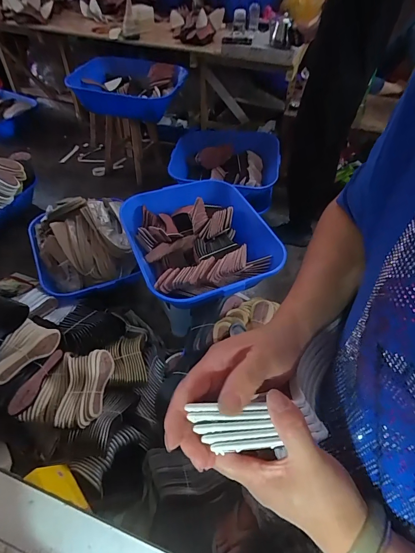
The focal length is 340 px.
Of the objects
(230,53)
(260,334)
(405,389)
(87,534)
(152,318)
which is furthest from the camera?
(230,53)

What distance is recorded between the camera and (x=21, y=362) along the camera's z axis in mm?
1060

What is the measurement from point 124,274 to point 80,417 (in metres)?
0.704

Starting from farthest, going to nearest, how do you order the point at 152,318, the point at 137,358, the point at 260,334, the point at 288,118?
the point at 288,118, the point at 152,318, the point at 137,358, the point at 260,334

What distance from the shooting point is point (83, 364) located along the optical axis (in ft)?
3.868

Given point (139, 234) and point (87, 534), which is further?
point (139, 234)

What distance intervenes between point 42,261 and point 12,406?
2.613 ft

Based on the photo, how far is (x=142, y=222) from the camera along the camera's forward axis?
1.526 metres

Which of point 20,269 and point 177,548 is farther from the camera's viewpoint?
point 20,269

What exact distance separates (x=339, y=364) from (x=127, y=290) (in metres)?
1.425

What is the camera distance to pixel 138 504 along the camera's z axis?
1.167 m

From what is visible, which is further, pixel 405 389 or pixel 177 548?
pixel 177 548

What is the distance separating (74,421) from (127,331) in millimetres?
437

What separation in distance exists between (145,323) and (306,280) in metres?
1.293

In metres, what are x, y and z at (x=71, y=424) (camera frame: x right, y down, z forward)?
(-0.427, 0.463, 1.071)

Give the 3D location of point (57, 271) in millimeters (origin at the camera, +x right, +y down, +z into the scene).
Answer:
(-713, -23, 1627)

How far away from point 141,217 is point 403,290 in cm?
138.2

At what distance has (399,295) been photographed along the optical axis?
0.206 metres

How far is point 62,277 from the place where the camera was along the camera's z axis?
162.1 centimetres

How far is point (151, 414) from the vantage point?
1.236 m

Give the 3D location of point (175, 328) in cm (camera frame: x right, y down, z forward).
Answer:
(-14.5, 23.6, 156.2)

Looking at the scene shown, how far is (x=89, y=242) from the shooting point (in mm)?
1621

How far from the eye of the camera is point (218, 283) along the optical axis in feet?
4.077
